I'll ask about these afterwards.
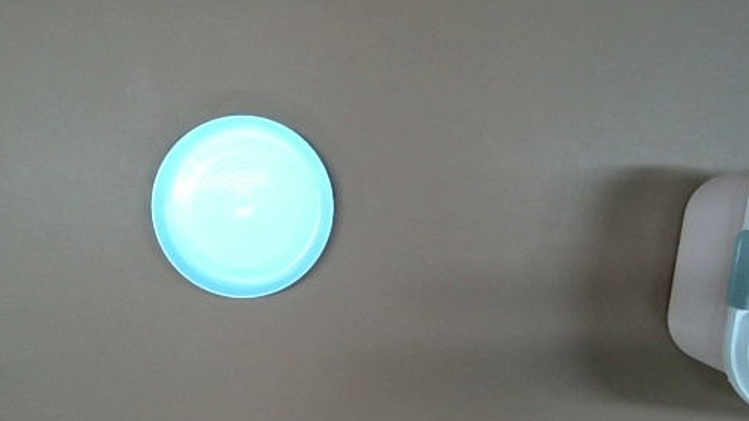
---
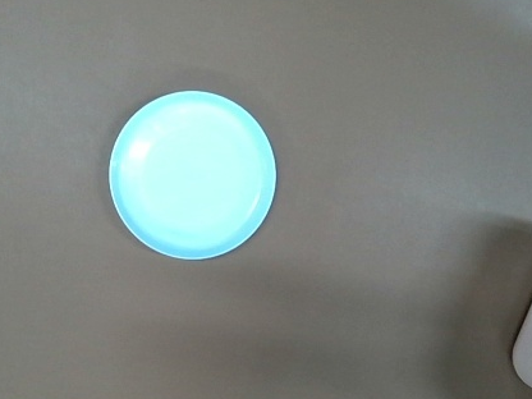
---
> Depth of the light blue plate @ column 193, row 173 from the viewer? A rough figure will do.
56 cm
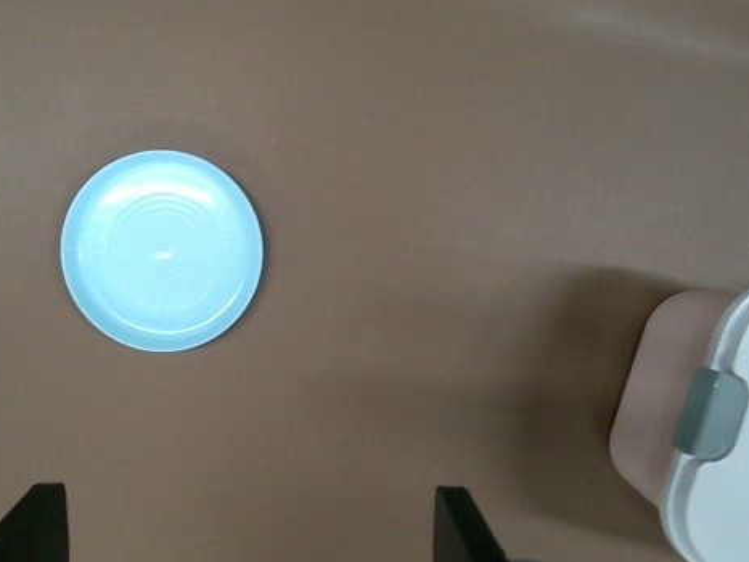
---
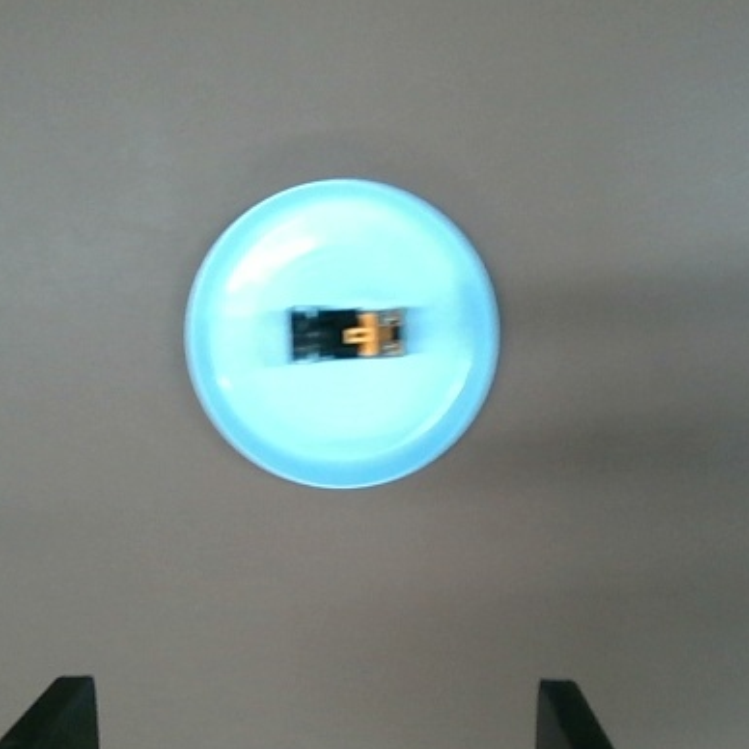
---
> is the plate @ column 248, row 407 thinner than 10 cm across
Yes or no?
No
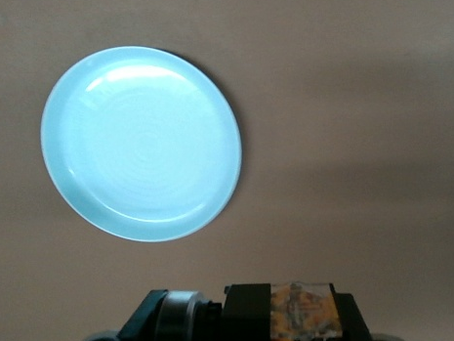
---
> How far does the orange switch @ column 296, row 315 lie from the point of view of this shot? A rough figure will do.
13 cm
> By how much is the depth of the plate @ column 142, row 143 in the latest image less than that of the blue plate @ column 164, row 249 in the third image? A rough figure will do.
22 cm
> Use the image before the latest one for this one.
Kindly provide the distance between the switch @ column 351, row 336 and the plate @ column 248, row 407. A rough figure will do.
9 cm
